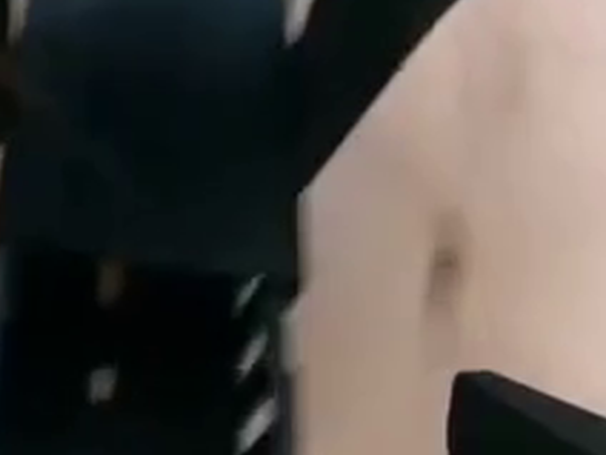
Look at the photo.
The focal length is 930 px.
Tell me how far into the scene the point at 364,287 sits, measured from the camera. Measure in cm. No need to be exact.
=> 21 cm
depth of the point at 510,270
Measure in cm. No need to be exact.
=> 23 cm
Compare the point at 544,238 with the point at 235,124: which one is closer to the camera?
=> the point at 235,124
